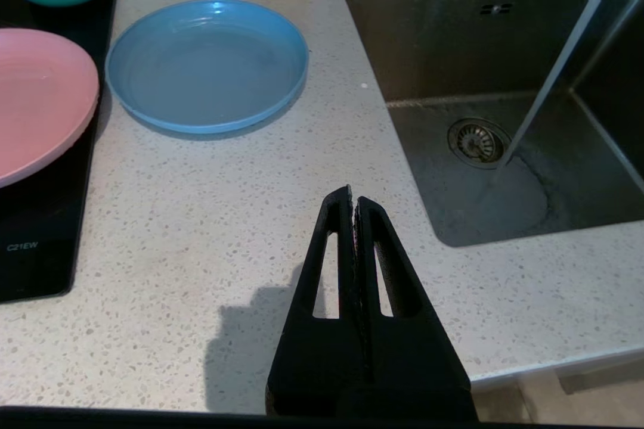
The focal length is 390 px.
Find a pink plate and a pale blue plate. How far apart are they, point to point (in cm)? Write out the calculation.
Pink plate: pixel (13, 75), depth ≈ 36.3 cm
Pale blue plate: pixel (206, 64), depth ≈ 40.5 cm
Gap in the image plane ≈ 17.5 cm
Depth gap = 40.5 − 36.3 = 4.2 cm
Total distance = √(gap in the image plane² + depth gap²) = √(17.5² + 4.2²) = 18.0 cm
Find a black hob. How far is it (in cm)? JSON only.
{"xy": [5, 231], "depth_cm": 29.1}
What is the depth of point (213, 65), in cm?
40.5
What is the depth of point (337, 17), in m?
0.48
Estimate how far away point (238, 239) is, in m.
0.30
